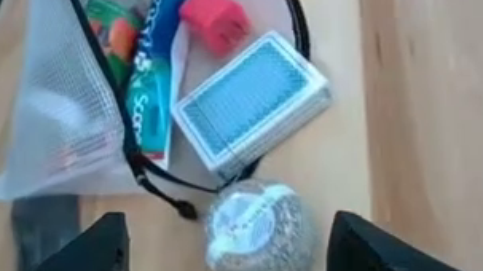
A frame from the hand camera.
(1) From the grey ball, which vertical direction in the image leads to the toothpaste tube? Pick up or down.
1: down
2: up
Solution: 2
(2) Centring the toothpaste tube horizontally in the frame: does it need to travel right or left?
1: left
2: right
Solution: 2
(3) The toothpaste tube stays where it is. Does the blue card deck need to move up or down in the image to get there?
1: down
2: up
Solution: 2
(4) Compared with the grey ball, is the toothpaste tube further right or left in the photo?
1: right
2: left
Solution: 2
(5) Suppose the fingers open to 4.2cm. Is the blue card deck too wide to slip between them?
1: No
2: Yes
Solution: 2
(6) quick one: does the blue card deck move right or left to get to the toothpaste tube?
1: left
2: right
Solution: 1
